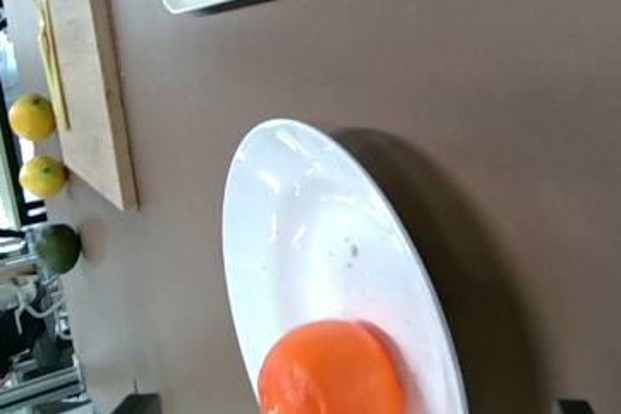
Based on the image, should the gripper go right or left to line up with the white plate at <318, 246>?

left

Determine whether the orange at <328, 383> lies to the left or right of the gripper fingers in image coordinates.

left

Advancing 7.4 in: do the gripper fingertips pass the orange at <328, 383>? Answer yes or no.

yes

